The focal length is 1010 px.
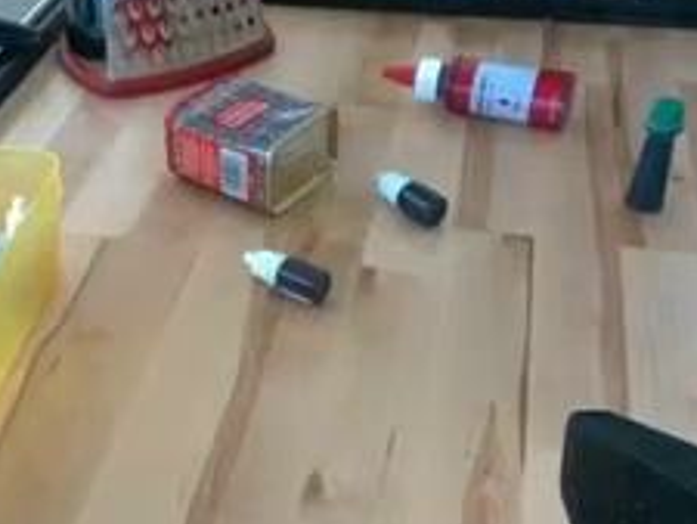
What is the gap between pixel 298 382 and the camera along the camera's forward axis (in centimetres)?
41.8

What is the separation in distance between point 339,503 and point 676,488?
0.966ft

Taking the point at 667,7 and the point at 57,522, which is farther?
the point at 667,7

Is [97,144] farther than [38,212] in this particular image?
Yes

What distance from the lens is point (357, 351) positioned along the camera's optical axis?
1.411 ft

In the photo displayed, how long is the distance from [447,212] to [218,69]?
19.4 centimetres

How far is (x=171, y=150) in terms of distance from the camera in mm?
511

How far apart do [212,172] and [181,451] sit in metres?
0.163

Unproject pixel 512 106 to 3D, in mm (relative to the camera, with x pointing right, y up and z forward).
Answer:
(83, 81, 547)

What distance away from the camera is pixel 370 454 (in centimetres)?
39.3

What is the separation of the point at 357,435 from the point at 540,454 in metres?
0.068

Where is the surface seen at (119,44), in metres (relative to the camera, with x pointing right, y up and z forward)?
(-0.135, 0.128, 0.579)

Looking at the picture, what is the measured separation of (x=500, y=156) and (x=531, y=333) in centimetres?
12.1

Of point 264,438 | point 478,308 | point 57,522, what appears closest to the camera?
point 57,522

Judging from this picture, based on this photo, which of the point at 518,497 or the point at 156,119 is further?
the point at 156,119

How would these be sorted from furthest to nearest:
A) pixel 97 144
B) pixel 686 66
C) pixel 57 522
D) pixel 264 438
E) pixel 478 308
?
pixel 686 66
pixel 97 144
pixel 478 308
pixel 264 438
pixel 57 522

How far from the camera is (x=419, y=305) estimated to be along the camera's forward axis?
450mm

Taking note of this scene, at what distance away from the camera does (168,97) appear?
576 millimetres

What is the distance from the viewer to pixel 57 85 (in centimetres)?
57.7

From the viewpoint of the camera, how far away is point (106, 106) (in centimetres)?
56.1

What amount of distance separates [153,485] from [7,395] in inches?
3.18

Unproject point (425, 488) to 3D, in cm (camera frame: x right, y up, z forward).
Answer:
(2.7, -8.4, 38.2)

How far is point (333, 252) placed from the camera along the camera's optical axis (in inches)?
18.69
